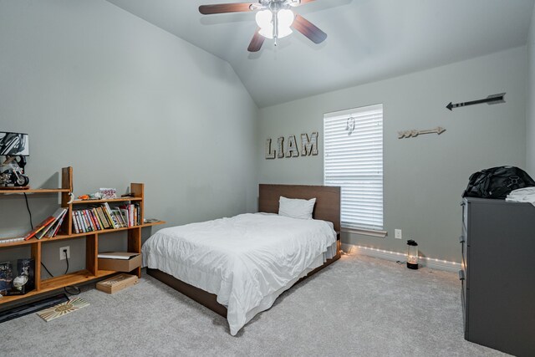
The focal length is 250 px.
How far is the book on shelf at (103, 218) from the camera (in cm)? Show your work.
Edges: (98, 207), (109, 228)
Physical size ≈ 24.5 cm
Size in pixels = √((109 - 98)² + (228 - 207)²) = 24 px
Depth = focal length × physical size / size in pixels = 250 × 24.5 / 24 = 255.2 cm
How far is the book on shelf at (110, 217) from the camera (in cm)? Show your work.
Edges: (104, 202), (117, 228)
Physical size ≈ 29.1 cm
Size in pixels = √((117 - 104)² + (228 - 202)²) = 29 px
Depth = focal length × physical size / size in pixels = 250 × 29.1 / 29 = 250.9 cm
